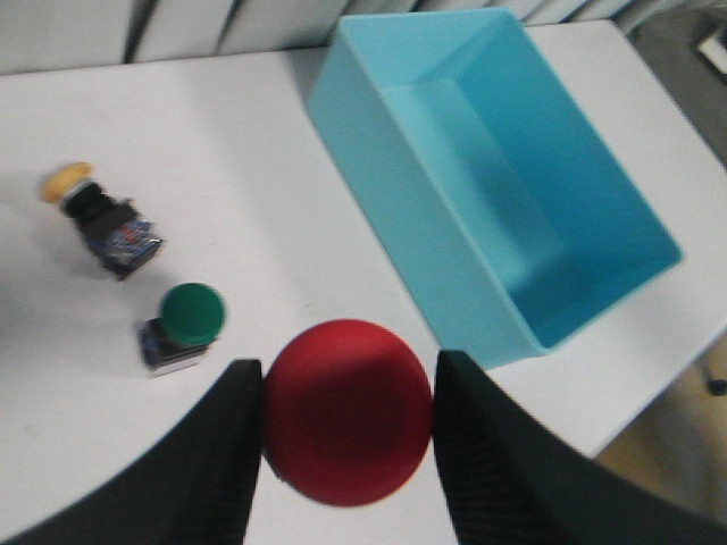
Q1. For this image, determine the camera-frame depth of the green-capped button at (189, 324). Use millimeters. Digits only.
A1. 320

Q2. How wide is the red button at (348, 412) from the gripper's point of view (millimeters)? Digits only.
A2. 35

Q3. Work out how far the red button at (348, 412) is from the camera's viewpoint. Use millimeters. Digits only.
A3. 113

